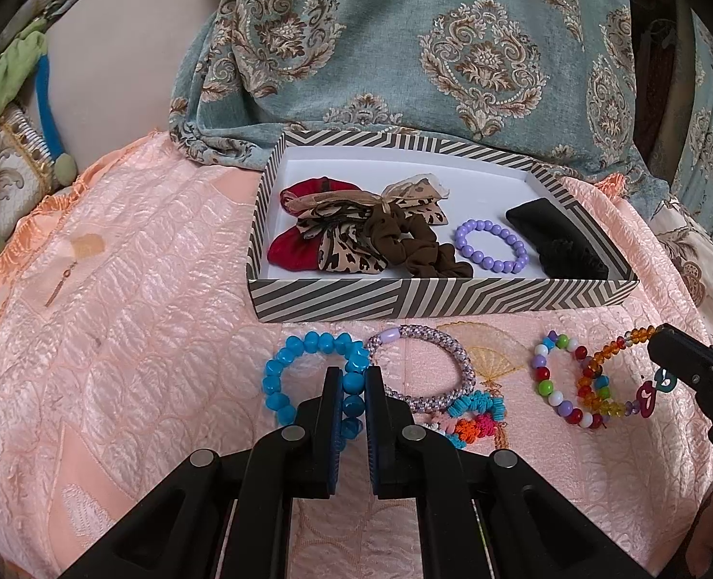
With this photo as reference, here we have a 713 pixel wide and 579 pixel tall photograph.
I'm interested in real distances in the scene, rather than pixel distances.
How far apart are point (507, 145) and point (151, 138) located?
569 millimetres

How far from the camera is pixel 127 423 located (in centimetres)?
10.6

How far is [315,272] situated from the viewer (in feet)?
0.623

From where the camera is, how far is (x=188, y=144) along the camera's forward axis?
1.063ft

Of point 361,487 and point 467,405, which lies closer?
point 361,487

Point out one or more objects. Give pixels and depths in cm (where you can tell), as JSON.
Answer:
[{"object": "peach quilted cover", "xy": [138, 337], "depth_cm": 13.9}, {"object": "lilac bead bracelet", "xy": [492, 246]}, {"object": "striped box", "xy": [403, 301], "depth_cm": 15.9}, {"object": "black scrunchie", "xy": [562, 246], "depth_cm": 20.0}, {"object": "multicoloured bead bracelet", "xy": [554, 385]}, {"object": "purple woven bangle", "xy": [432, 361]}]

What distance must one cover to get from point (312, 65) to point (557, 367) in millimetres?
448

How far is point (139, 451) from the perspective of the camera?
98 millimetres

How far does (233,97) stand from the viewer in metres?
0.327

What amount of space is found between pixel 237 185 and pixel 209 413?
0.239 meters

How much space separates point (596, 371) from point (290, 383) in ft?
0.629

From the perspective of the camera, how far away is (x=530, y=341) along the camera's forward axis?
0.556ft

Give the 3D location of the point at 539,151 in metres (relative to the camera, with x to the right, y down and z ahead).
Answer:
(0.297, -0.227, 0.376)

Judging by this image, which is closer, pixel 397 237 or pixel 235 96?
pixel 397 237

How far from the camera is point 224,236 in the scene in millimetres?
219

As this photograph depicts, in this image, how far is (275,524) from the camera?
45mm

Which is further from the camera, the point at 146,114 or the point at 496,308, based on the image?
the point at 146,114

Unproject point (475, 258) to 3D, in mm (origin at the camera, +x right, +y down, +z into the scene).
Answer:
(92, -24, 215)
